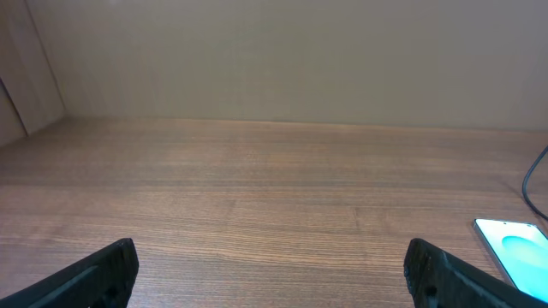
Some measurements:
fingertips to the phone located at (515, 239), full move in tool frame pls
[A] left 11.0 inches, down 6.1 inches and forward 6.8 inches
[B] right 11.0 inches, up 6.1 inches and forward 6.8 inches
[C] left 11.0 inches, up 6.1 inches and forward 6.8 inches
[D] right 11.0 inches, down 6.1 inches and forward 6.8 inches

[D] right 11.0 inches, down 6.1 inches and forward 6.8 inches

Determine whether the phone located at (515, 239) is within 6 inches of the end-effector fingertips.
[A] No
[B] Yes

[A] No

